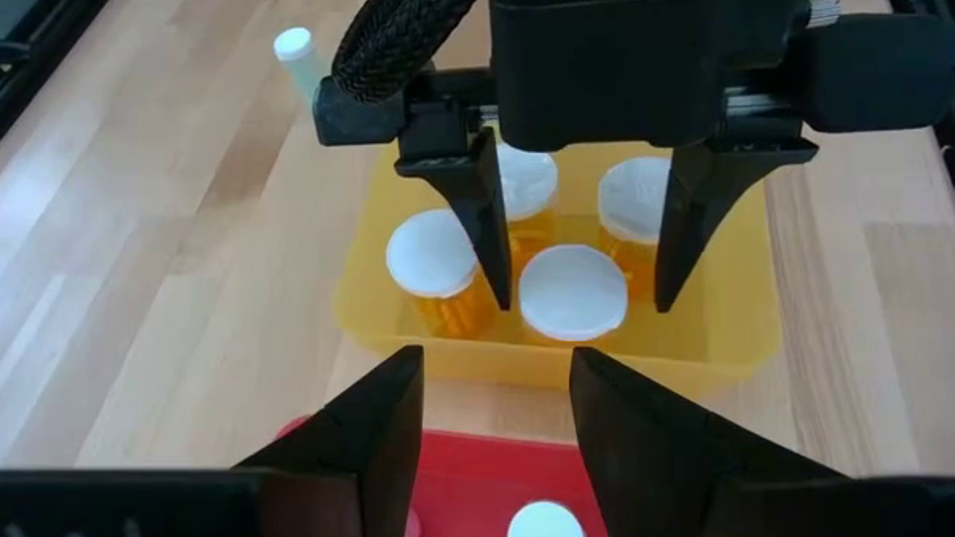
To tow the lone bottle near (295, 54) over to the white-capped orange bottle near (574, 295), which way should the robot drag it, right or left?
Right.
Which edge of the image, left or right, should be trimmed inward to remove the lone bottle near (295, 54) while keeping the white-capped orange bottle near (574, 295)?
Left.
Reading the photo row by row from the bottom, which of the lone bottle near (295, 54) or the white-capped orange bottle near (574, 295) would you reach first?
The white-capped orange bottle.
